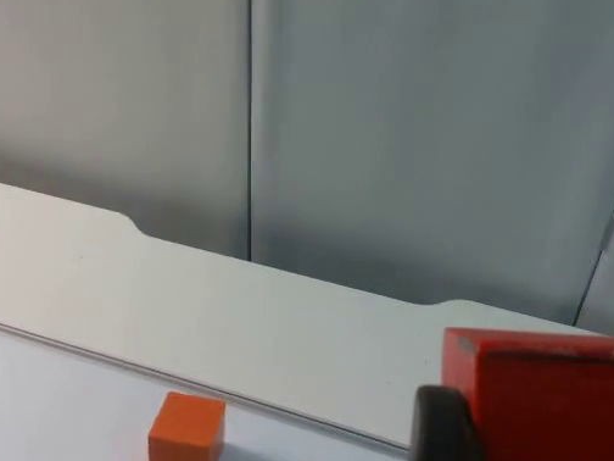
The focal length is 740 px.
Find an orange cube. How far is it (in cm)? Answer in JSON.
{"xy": [188, 427], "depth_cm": 58.0}
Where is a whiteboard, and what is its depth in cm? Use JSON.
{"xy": [56, 421], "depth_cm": 64.2}
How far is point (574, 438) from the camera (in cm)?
10.3
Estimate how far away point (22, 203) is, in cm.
91.6
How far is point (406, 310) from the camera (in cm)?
80.8
